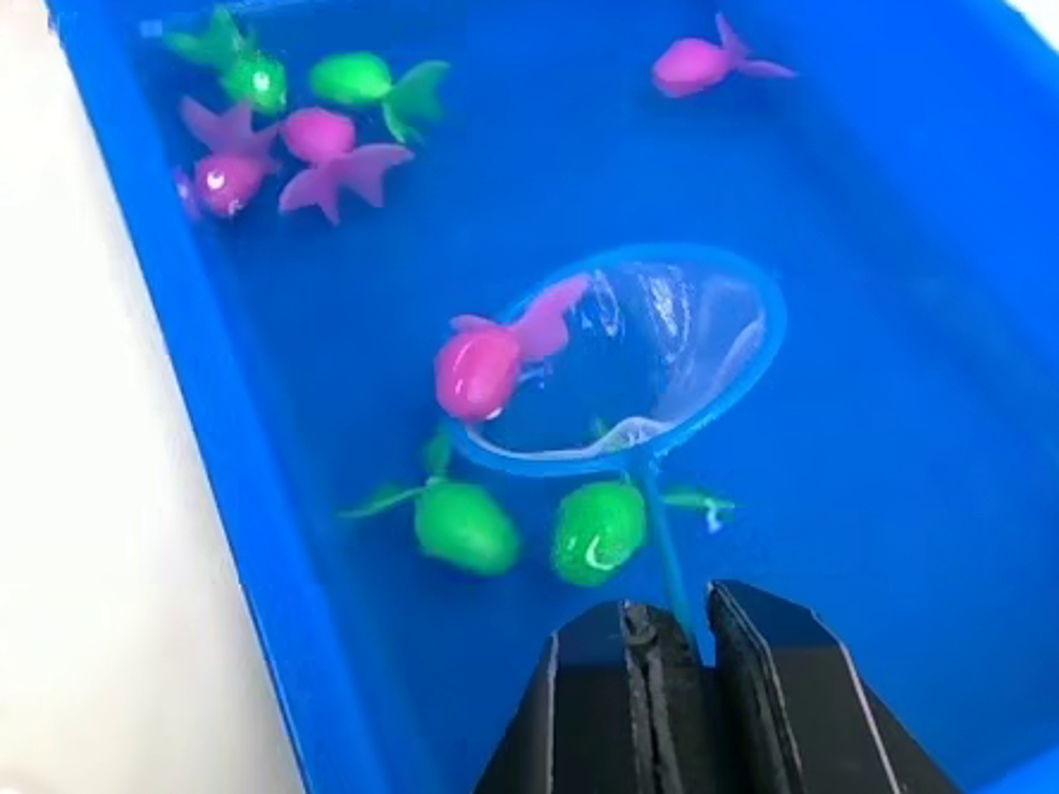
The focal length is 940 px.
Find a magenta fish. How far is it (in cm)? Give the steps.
Location: (320, 139)
Endpoints: (328, 217), (352, 119)
Apparent span = √((352 - 328)² + (217 - 119)²) = 101 px
Physical span ≈ 2.8 cm
Depth = focal length × physical span / apparent span = 940 × 2.8 / 101 = 26.1 cm
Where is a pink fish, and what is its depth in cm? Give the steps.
Location: (480, 361)
Endpoints: (439, 403), (560, 282)
Apparent span = √((560 - 439)² + (403 - 282)²) = 171 px
Physical span ≈ 3.9 cm
Depth = focal length × physical span / apparent span = 940 × 3.9 / 171 = 21.4 cm
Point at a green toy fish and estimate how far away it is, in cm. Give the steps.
Location: (251, 75)
Endpoints: (202, 33), (280, 111)
Apparent span = √((280 - 202)² + (111 - 33)²) = 110 px
Physical span ≈ 3.1 cm
Depth = focal length × physical span / apparent span = 940 × 3.1 / 110 = 26.5 cm
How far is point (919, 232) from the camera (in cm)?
24.9
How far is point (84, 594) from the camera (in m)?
0.222
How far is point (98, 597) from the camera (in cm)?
22.2
